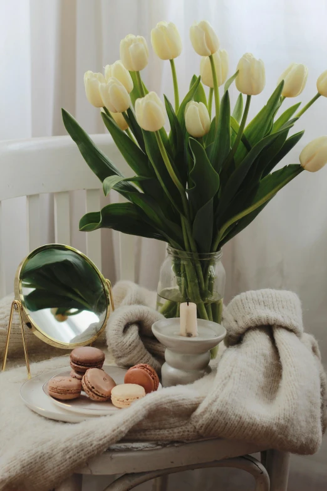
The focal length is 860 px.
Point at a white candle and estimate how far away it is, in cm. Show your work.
Pixel: (188, 319)
Edge pixels: (187, 301), (189, 337)
Apparent size = √((189 - 187)² + (337 - 301)²) = 36 px
True size ≈ 4.5 cm
Distance = focal length · true size / apparent size = 860 · 4.5 / 36 = 107.5 cm
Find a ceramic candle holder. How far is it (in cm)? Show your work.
Pixel: (186, 350)
Edge pixels: (163, 385), (207, 320)
Apparent size = √((207 - 163)² + (385 - 320)²) = 78 px
True size ≈ 10.4 cm
Distance = focal length · true size / apparent size = 860 · 10.4 / 78 = 114.7 cm
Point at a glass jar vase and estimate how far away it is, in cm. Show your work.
Pixel: (192, 284)
Edge pixels: (160, 275), (223, 292)
Apparent size = √((223 - 160)² + (292 - 275)²) = 65 px
True size ≈ 9.3 cm
Distance = focal length · true size / apparent size = 860 · 9.3 / 65 = 123.0 cm
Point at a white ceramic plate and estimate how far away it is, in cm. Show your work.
Pixel: (88, 402)
Edge pixels: (54, 404), (160, 384)
Apparent size = √((160 - 54)² + (404 - 384)²) = 108 px
True size ≈ 13.9 cm
Distance = focal length · true size / apparent size = 860 · 13.9 / 108 = 110.7 cm
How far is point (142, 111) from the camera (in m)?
1.072
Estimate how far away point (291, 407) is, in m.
1.058
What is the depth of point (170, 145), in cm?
121.3
